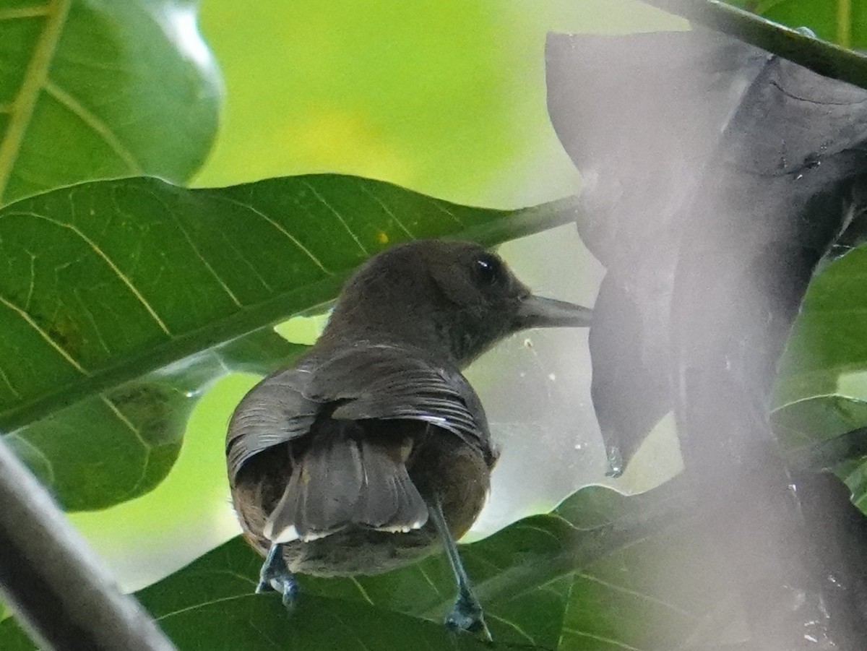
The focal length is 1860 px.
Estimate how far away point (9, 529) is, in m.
0.192
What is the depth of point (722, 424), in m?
0.241
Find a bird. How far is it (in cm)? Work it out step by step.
Position in the image: (381, 423)
Edges: (285, 603), (485, 250)
Size in the image = √((485 − 285)² + (603 − 250)²) = 406 px
True size ≈ 6.3 cm
Distance from the camera = focal length × true size ÷ size in the image = 1860 × 6.3 ÷ 406 = 28.9 cm
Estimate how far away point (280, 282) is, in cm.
30.1
